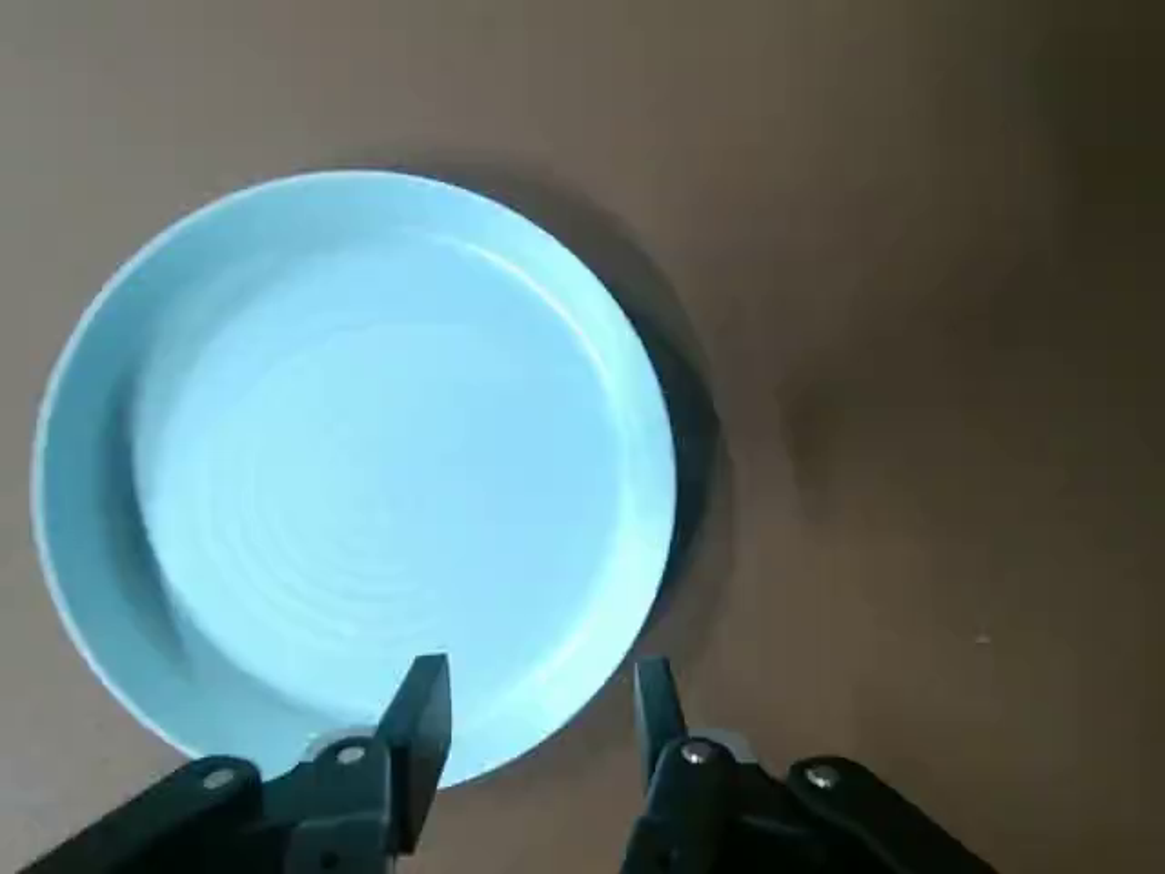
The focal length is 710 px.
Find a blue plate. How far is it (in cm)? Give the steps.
Pixel: (355, 474)
Endpoints: (34, 451), (676, 497)
Span in the image = √((676 - 34)² + (497 - 451)²) = 644 px
Physical span ≈ 18.8 cm
Depth = focal length · physical span / span in the image = 710 · 18.8 / 644 = 20.7 cm
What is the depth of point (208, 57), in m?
0.219
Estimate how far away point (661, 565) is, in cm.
21.8
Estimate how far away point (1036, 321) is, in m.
0.241
